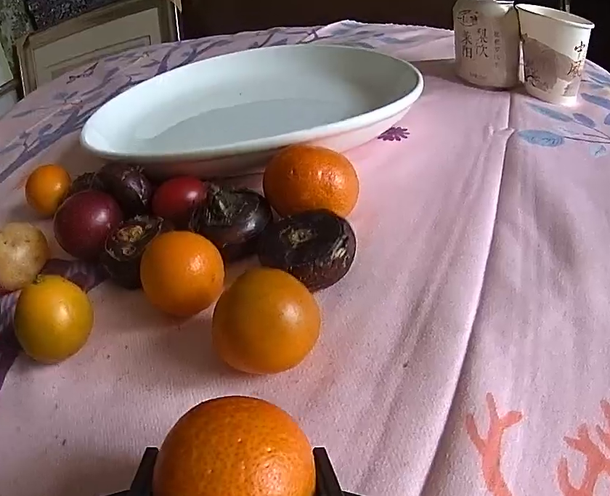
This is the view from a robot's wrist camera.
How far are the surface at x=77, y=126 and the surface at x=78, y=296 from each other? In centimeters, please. 32.4 centimeters
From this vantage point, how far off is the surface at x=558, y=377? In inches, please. 5.6 inches
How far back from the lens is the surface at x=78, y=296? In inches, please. 6.8 inches
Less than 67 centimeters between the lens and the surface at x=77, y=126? yes
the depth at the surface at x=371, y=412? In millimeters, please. 142 millimeters
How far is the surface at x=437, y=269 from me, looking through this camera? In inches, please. 7.7 inches
